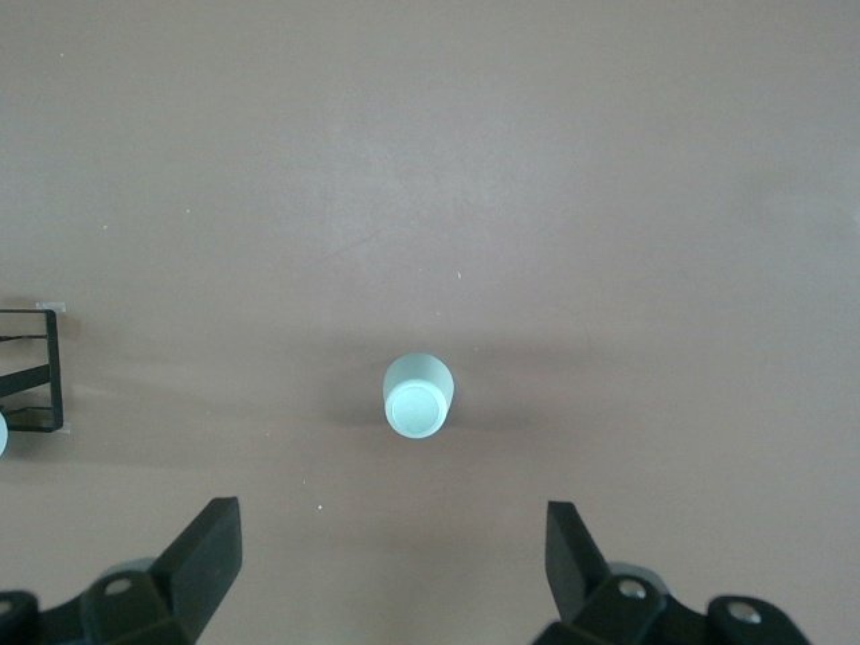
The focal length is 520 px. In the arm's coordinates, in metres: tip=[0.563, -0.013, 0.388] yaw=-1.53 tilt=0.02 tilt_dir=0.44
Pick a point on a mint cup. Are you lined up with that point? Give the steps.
Mint cup: pixel (419, 382)
Spot straight below the gripper: (422, 343)
Error right in the image ≈ -0.001 m
Error up in the image ≈ -0.025 m
Image right, in the arm's axes = (cos(yaw), sin(yaw)) = (cos(-1.53), sin(-1.53)) = (0.041, -0.999)
Image up, in the arm's axes = (-sin(yaw), cos(yaw)) = (0.999, 0.041)
Move = error right · image right + error up · image up = -0.001 · (0.041, -0.999) + (-0.025) · (0.999, 0.041) = (-0.025, 0.000) m
New position = tip + move = (0.563, -0.013) + (-0.025, 0.000) = (0.538, -0.013) m
Length of the move = √((-0.025)² + 0.000²) = 0.025 m
Lined up (within 0.02 m)? 0.025 ≥ 0.02, so no
